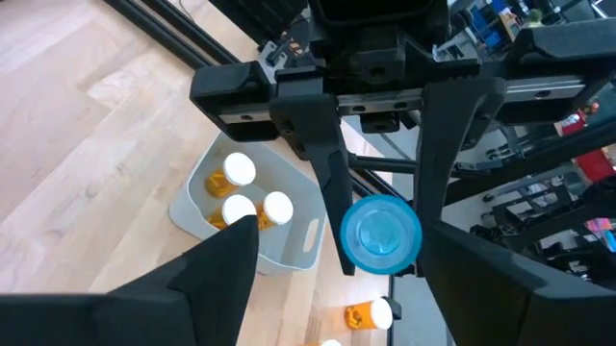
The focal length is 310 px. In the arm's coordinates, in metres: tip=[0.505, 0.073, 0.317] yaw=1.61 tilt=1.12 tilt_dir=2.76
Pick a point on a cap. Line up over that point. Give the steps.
Cap: pixel (381, 227)
Where the gripper would land: (339, 230)
Gap right in the image ≈ 0.006 m
Gap up in the image ≈ -0.002 m
Image right, in the arm's axes = (cos(yaw), sin(yaw)) = (cos(1.61), sin(1.61)) = (-0.039, 0.999)
Image up, in the arm's axes = (-sin(yaw), cos(yaw)) = (-0.999, -0.039)
Move = gap right × image right + gap up × image up = 0.006 × (-0.039, 0.999) + (-0.002) × (-0.999, -0.039) = (0.002, 0.006) m
Goal = tip + move = (0.505, 0.073) + (0.002, 0.006) = (0.507, 0.079) m
Distance to move = √(0.002² + 0.006²) = 0.006 m
Lined up to begin with (within 0.02 m)? 0.006 < 0.02, so yes
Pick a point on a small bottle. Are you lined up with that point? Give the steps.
Small bottle: pixel (234, 176)
Where the gripper would land: (339, 230)
Gap right in the image ≈ 0.061 m (measured in the arm's xy plane; from this camera angle, the point appears left of the landing spot)
Gap up in the image ≈ 0.182 m
Image right, in the arm's axes = (cos(yaw), sin(yaw)) = (cos(1.61), sin(1.61)) = (-0.039, 0.999)
Image up, in the arm's axes = (-sin(yaw), cos(yaw)) = (-0.999, -0.039)
Move = gap right × image right + gap up × image up = 0.061 × (-0.039, 0.999) + 0.182 × (-0.999, -0.039) = (-0.184, 0.054) m
Goal = tip + move = (0.505, 0.073) + (-0.184, 0.054) = (0.321, 0.127) m
Distance to move = √((-0.184)² + 0.054²) = 0.192 m
Lined up (within 0.02 m)? 0.192 ≥ 0.02, so no
